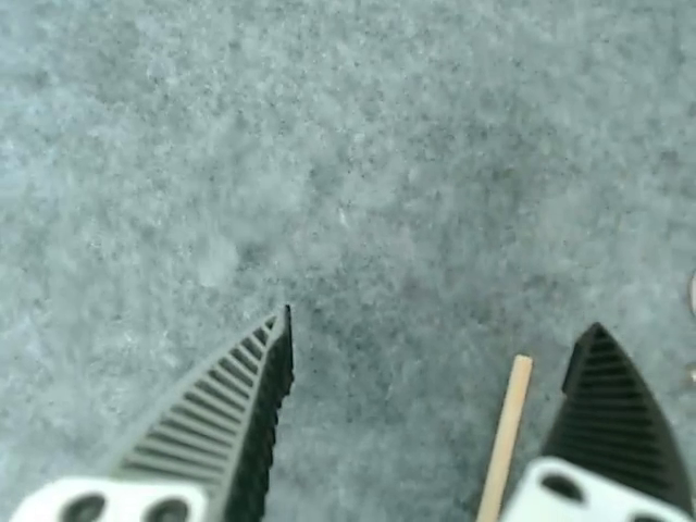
(1) How much is the distance from point (651, 203) to point (492, 74)?
A) 39 millimetres
B) 69 millimetres
C) 215 millimetres
D) 122 millimetres
Solution: B
(2) Find the depth of point (396, 299).
A) 83 millimetres
B) 279 millimetres
C) 510 millimetres
D) 152 millimetres
Solution: D
(3) What's the camera's distance to point (302, 306)?
A) 148 millimetres
B) 305 millimetres
Solution: A
(4) Could you estimate how far point (651, 203) is from the camera?
A) 254 millimetres
B) 165 millimetres
Solution: B
(5) I want to know how far point (446, 502) is from the camera.
A) 98 millimetres
B) 156 millimetres
Solution: B
